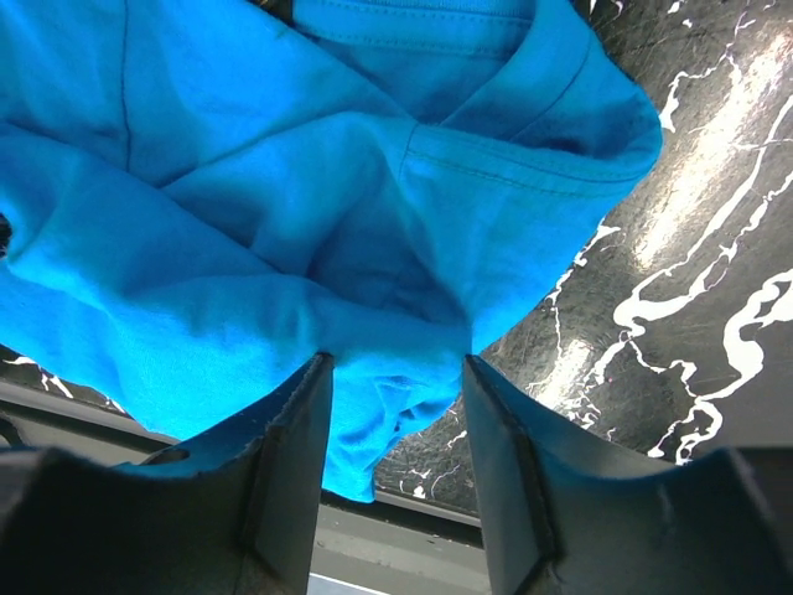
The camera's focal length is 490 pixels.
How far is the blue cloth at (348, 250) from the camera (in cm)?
15.2
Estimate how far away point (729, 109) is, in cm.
13.4
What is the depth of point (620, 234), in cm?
16.4
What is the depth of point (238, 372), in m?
0.161
